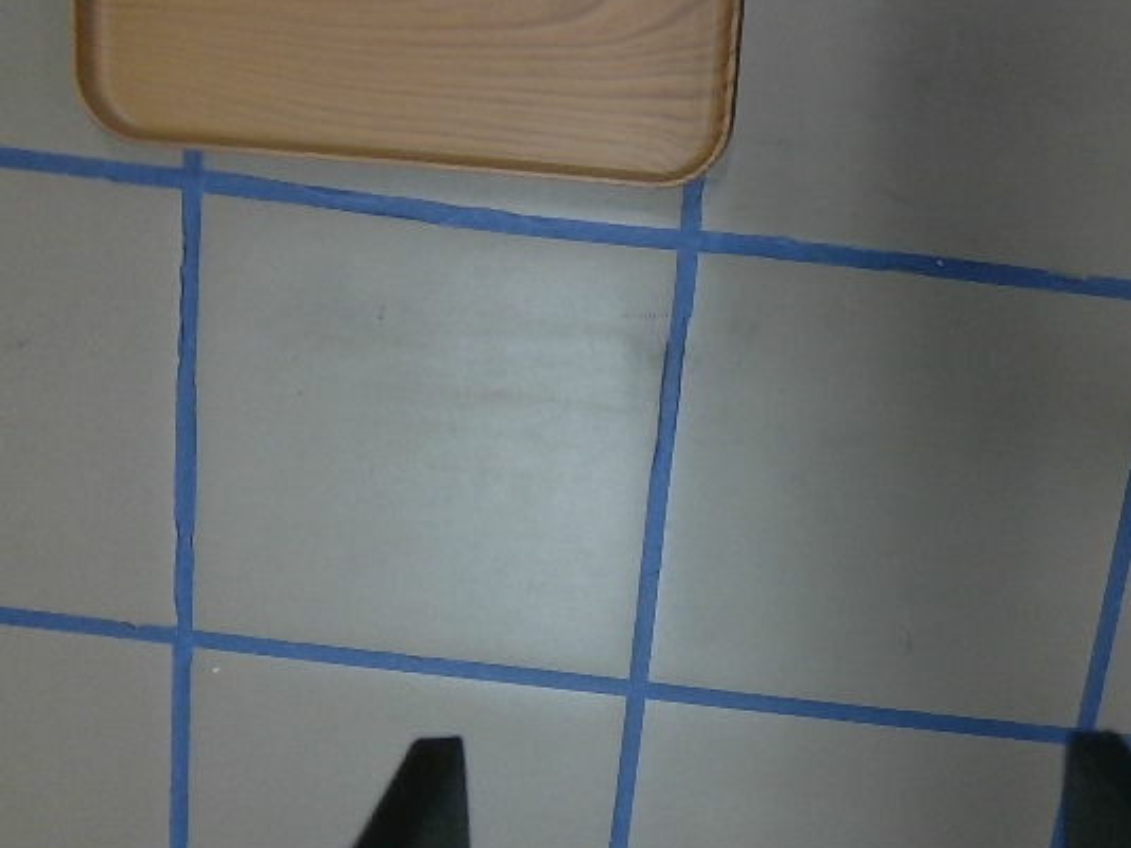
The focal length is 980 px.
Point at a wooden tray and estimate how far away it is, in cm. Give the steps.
Location: (542, 32)
Endpoints: (77, 39), (736, 39)
Apparent size = 736 - 77 = 659 px
Actual size ≈ 30.9 cm
Distance = focal length · actual size / apparent size = 980 · 30.9 / 659 = 46.0 cm
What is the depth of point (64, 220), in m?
0.477
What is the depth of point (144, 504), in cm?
50.5
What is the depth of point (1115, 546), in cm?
50.5
